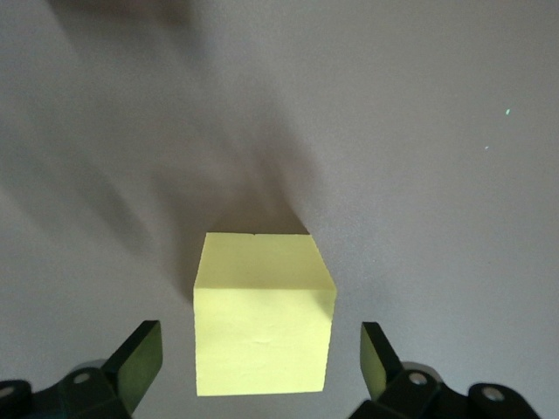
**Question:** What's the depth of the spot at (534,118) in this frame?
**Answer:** approx. 7.7 inches

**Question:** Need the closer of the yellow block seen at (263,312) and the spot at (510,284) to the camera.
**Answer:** the yellow block seen at (263,312)

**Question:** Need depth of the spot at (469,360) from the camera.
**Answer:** approx. 10.0 inches

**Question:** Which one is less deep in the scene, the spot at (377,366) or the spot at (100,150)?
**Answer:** the spot at (377,366)

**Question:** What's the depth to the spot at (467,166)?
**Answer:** approx. 7.9 inches

